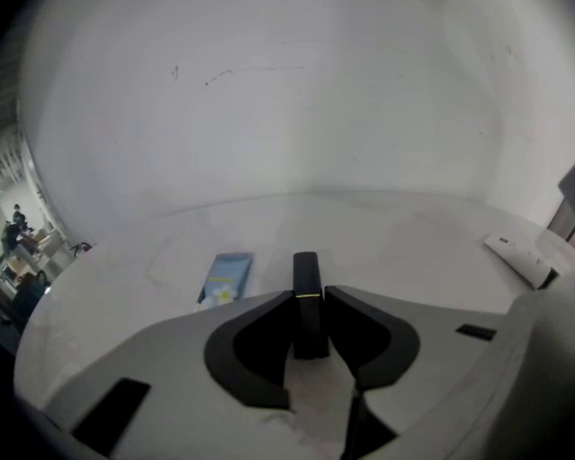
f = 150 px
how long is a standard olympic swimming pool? an olympic swimming pool is 50 metres long.
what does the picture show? it's a wide-angle view of a white surface with a slim black item between gripper fingers, a light blue packet with a flower on it, and a white tube off to the right.
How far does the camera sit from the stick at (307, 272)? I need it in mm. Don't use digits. one hundred seventeen millimetres
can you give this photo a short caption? a gripper's black fingers close around a slim black item on a white table.
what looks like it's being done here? it looks like the gripper is picking up or setting down a slim black item on the table.
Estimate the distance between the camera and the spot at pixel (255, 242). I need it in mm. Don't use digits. one hundred fifty-eight millimetres
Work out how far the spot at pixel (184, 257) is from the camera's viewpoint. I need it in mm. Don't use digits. one hundred fifty-one millimetres
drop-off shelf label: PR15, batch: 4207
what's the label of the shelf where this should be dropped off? the drop-off shelf is labelled PR15.
